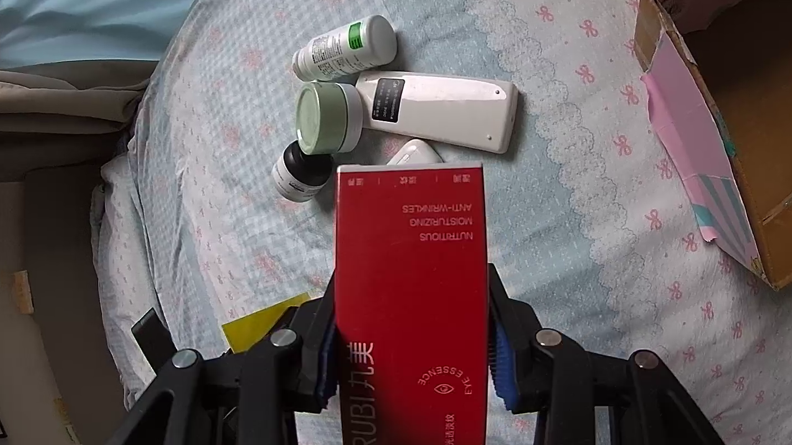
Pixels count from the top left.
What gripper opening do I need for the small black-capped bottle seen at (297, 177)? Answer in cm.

About 5.7 centimetres.

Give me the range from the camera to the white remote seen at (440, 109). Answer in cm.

Depth: 29.0 centimetres.

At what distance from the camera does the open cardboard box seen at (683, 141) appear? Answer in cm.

Approximately 17.5 centimetres.

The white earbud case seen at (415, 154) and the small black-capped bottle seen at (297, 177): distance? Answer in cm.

About 12.1 centimetres, straight-line.

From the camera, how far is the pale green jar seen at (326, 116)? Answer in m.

It's 0.306 metres away.

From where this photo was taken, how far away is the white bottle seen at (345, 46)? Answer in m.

Approximately 0.301 metres.

